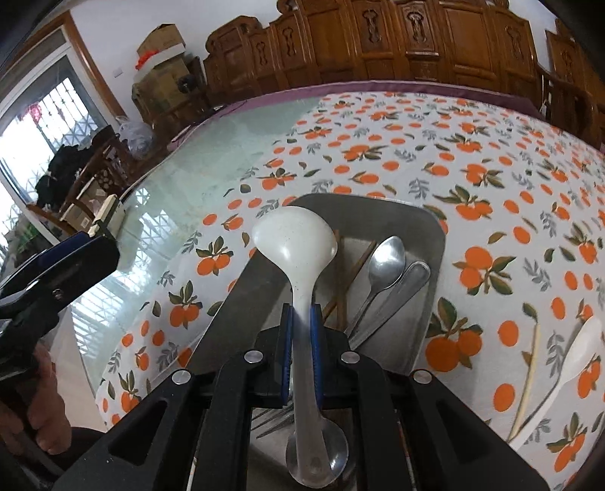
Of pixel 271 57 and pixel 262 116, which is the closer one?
pixel 262 116

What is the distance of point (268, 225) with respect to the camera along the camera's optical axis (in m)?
0.144

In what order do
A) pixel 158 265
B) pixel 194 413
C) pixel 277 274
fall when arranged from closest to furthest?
pixel 194 413 < pixel 277 274 < pixel 158 265

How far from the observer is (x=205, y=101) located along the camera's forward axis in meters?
1.437

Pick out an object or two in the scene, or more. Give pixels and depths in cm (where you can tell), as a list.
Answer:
- metal spoon [385, 260]: 17.1 cm
- white ladle [295, 241]: 13.6 cm
- metal tray [427, 241]: 15.2 cm
- white spoon [578, 347]

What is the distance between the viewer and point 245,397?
0.200 ft

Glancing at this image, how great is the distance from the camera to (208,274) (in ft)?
0.810

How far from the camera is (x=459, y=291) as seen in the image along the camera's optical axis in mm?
150

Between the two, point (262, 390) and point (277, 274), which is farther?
point (277, 274)

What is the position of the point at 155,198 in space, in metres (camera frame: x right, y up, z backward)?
(-0.348, 0.135, -0.468)

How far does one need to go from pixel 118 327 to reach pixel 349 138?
1.496 feet

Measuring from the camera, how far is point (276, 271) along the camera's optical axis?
191mm

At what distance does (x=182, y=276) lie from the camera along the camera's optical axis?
0.854ft

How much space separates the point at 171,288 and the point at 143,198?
41.6cm

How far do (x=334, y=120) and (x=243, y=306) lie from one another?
38.2 cm

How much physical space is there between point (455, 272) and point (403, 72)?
43.75 inches

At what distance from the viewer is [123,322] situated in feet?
0.838

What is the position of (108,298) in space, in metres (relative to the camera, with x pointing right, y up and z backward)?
(-0.347, -0.079, -0.308)
